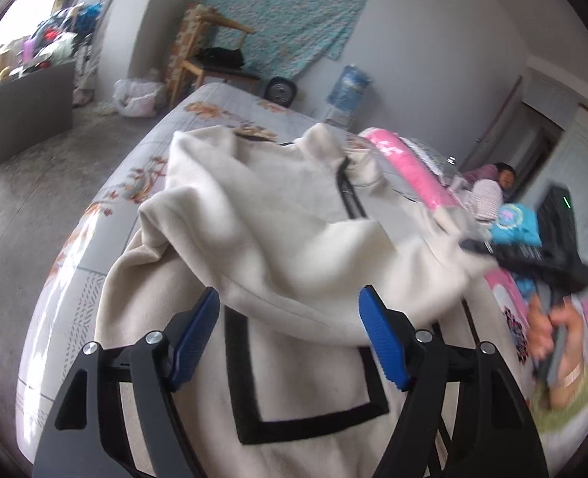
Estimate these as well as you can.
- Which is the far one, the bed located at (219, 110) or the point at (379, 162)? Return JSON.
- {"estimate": "point at (379, 162)"}
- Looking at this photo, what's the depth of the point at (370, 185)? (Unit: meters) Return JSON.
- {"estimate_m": 0.411}
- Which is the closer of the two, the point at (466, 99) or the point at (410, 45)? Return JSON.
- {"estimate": "point at (410, 45)"}
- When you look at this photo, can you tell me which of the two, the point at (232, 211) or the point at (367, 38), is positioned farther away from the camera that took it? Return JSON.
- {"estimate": "point at (367, 38)"}
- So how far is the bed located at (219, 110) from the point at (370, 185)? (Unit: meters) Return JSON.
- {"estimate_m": 0.322}
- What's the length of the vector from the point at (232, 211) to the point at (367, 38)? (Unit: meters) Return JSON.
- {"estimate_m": 2.154}
